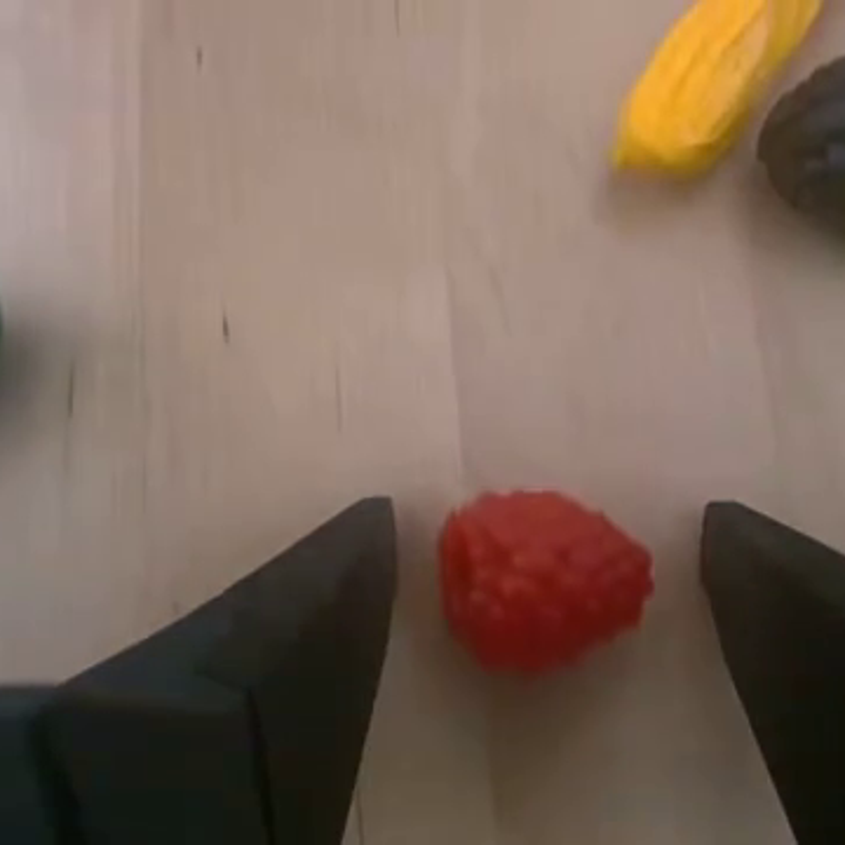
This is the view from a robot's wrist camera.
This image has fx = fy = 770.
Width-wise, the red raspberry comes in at 0.027 metres.
